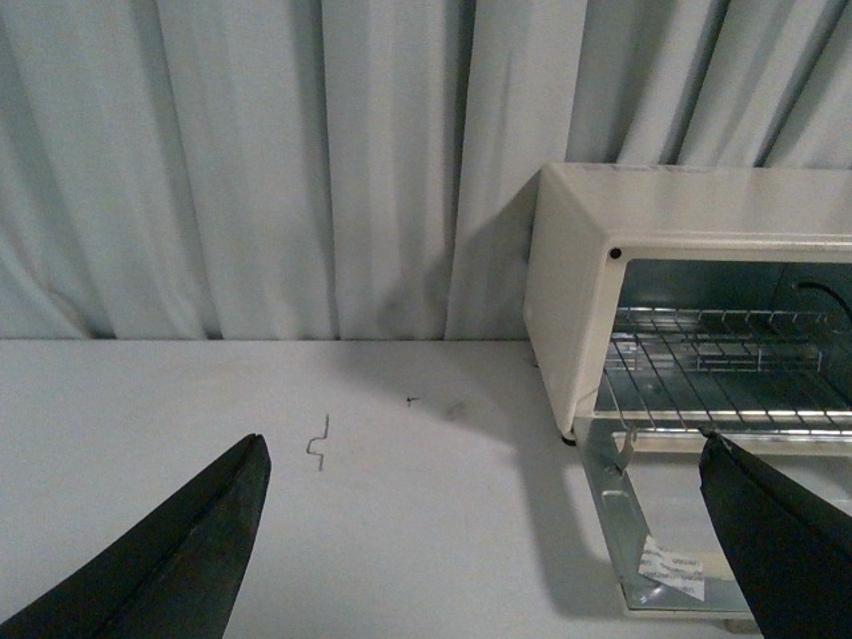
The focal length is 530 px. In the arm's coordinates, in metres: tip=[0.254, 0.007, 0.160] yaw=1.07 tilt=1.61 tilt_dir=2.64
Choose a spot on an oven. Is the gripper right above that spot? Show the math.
Oven: at (573, 292)
Where the gripper would land: below the image
Offset right in the image ~ 0.111 m
Offset up in the image ~ 0.297 m
Image right, in the arm's axes = (cos(yaw), sin(yaw)) = (cos(1.07), sin(1.07)) = (0.480, 0.877)
Image up, in the arm's axes = (-sin(yaw), cos(yaw)) = (-0.877, 0.480)
Move = offset right * image right + offset up * image up = 0.111 * (0.480, 0.877) + 0.297 * (-0.877, 0.480) = (-0.207, 0.240) m
Target = tip + move = (0.254, 0.007) + (-0.207, 0.240) = (0.047, 0.247) m
Length of the move = sqrt((-0.207)**2 + 0.240**2) = 0.317 m
Lined up (within 0.02 m)? 0.317 >= 0.02, so no
